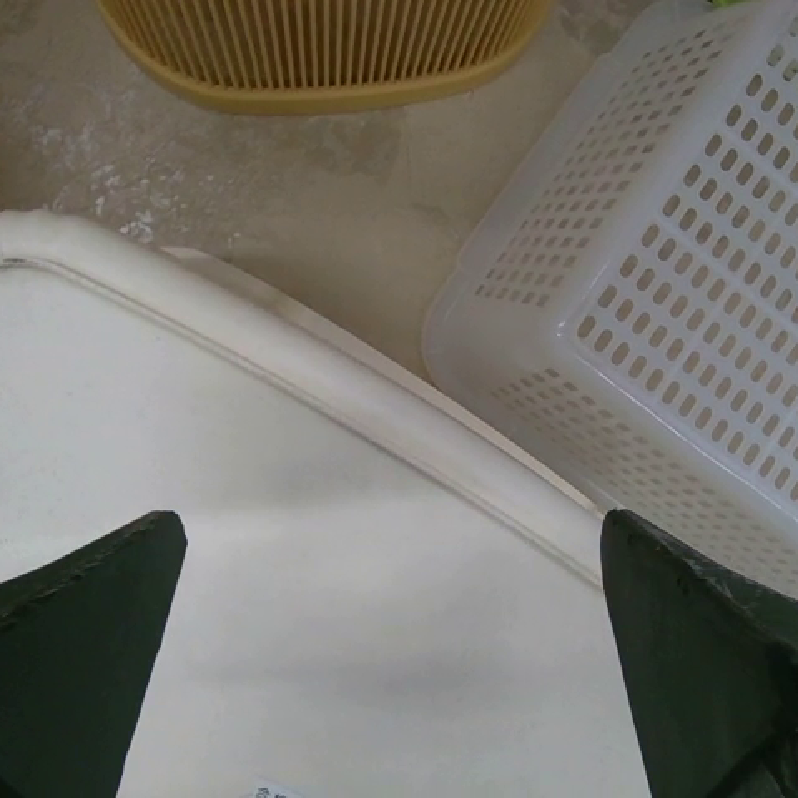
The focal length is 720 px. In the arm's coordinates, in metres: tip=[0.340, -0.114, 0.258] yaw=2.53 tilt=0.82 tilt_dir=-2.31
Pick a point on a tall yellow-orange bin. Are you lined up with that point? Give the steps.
Tall yellow-orange bin: pixel (256, 57)
Going straight down, the gripper lands at: (377, 487)
Offset right in the picture: about -0.046 m
Offset up in the picture: about 0.177 m
Picture right, in the arm's axes = (cos(yaw), sin(yaw)) = (cos(2.53), sin(2.53)) = (-0.819, 0.574)
Picture up, in the arm's axes = (-sin(yaw), cos(yaw)) = (-0.574, -0.819)
Move = offset right * picture right + offset up * picture up = -0.046 * (-0.819, 0.574) + 0.177 * (-0.574, -0.819) = (-0.064, -0.171) m
Goal = tip + move = (0.340, -0.114) + (-0.064, -0.171) = (0.276, -0.285) m
Distance to move = sqrt((-0.064)^2 + (-0.171)^2) = 0.183 m
Lined up (within 0.02 m)? 0.183 >= 0.02, so no
